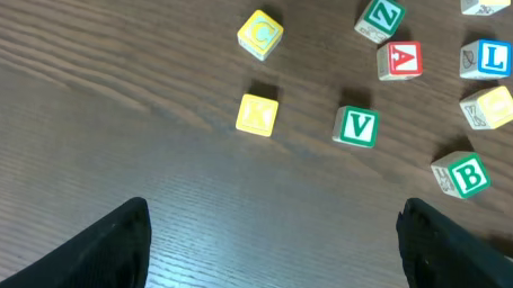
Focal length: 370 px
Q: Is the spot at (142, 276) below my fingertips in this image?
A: yes
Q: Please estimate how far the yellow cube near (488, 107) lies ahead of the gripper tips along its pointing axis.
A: 20.7 centimeters
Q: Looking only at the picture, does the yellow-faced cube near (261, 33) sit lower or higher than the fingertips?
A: higher
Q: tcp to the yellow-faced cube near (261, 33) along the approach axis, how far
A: 23.3 centimeters
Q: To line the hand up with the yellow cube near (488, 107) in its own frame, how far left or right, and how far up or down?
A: right 18.8 centimeters and down 8.0 centimeters
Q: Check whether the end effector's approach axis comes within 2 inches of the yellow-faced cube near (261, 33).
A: yes
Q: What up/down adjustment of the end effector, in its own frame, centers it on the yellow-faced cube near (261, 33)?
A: down 2.2 centimeters
